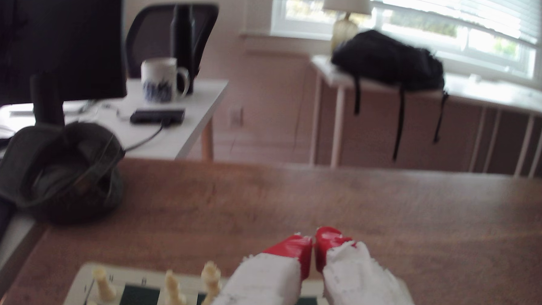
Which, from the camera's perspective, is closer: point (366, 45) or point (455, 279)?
point (455, 279)

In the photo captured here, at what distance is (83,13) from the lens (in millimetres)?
552

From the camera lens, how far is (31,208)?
0.372 metres

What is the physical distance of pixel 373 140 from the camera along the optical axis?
2058mm

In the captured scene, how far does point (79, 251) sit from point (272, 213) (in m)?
0.242

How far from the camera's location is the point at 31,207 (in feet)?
1.213

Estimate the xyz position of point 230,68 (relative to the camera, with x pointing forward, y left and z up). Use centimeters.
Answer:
(205.6, 22.8, 47.2)

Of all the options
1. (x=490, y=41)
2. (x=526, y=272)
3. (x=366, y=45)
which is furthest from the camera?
(x=490, y=41)

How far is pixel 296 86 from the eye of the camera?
2.094 meters

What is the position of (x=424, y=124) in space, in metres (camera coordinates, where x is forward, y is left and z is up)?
(2.076, -0.905, 0.174)

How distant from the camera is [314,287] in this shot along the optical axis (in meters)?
0.341

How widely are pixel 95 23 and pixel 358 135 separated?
5.540ft

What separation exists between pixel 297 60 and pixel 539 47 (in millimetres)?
1910

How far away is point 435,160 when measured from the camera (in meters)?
2.189

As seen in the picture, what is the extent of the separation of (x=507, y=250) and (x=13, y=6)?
94.2 cm

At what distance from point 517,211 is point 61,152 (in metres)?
0.748

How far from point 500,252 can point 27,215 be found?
0.638 m

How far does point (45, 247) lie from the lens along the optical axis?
0.346 m

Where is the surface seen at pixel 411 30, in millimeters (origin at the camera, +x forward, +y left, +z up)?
(2036, -845, 752)

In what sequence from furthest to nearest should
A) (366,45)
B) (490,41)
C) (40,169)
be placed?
(490,41) → (366,45) → (40,169)

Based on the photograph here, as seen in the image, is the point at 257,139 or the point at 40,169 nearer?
the point at 40,169

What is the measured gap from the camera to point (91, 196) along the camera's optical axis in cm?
40.0
